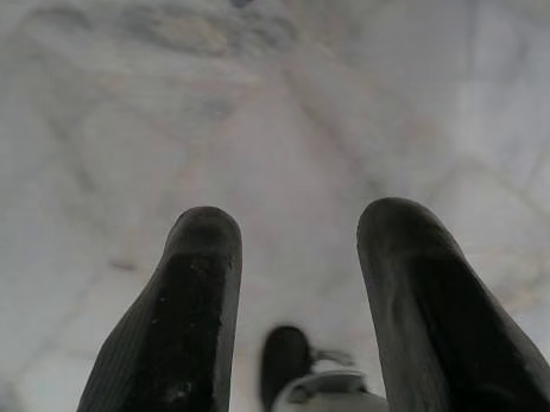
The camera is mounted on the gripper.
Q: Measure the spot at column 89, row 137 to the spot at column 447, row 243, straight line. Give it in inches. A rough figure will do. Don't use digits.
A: twenty-six inches
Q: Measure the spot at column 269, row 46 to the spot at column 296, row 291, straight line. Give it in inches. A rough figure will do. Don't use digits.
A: fourteen inches
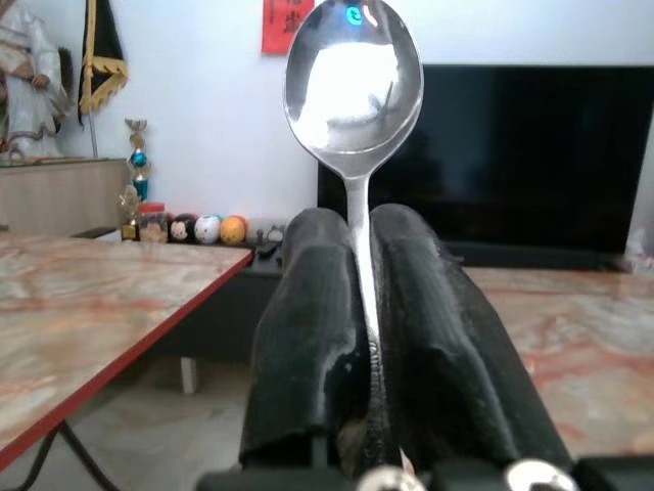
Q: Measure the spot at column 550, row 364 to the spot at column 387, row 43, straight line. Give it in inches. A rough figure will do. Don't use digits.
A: nineteen inches
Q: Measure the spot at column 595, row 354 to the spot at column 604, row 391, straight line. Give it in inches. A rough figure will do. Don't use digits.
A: three inches
